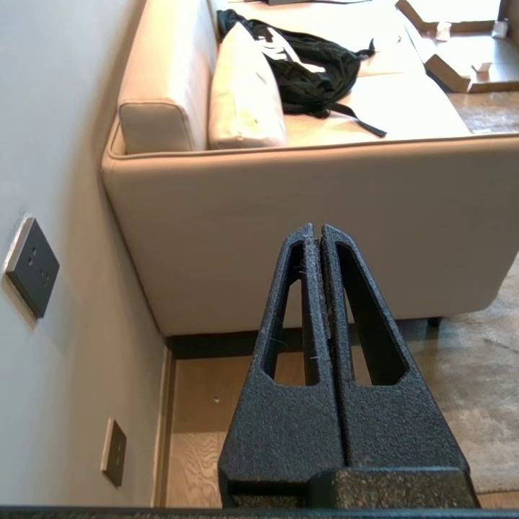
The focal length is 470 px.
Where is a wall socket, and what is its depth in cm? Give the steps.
Location: (114, 438)
Edge pixels: (110, 481), (117, 423)
Span in pixels = √((117 − 110)² + (481 − 423)²) = 58 px
True span ≈ 9.0 cm
Depth = focal length × true span / span in pixels = 470 × 9.0 / 58 = 72.9 cm
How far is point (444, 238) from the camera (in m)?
0.98
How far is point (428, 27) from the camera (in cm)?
253.1
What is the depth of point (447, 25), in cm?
249.6
